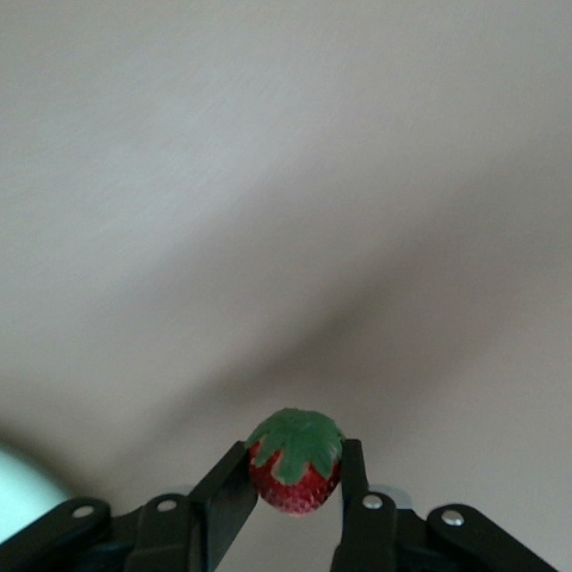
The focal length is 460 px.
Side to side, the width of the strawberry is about 0.03 m.
